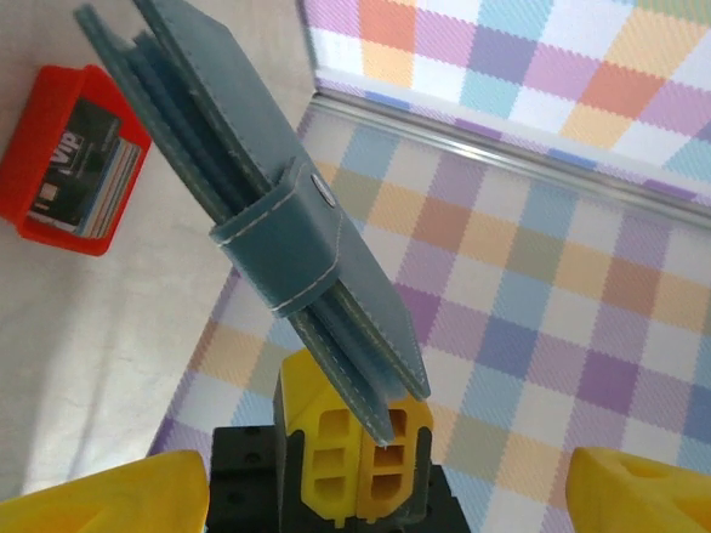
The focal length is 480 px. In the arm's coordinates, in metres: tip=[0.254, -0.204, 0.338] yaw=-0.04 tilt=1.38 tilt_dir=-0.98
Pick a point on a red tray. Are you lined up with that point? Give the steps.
Red tray: at (61, 237)
Going straight down, the gripper lands: left of the image
Error right in the image ≈ 0.048 m
Error up in the image ≈ -0.249 m
Image right, in the arm's axes = (cos(yaw), sin(yaw)) = (cos(-0.04), sin(-0.04)) = (0.999, -0.040)
Image up, in the arm's axes = (-sin(yaw), cos(yaw)) = (0.040, 0.999)
Move = error right * image right + error up * image up = 0.048 * (0.999, -0.040) + (-0.249) * (0.040, 0.999) = (0.038, -0.251) m
New position = tip + move = (0.254, -0.204) + (0.038, -0.251) = (0.292, -0.455) m
Distance to move = sqrt(0.038^2 + (-0.251)^2) = 0.254 m
Lined up (within 0.02 m)? 0.254 >= 0.02, so no
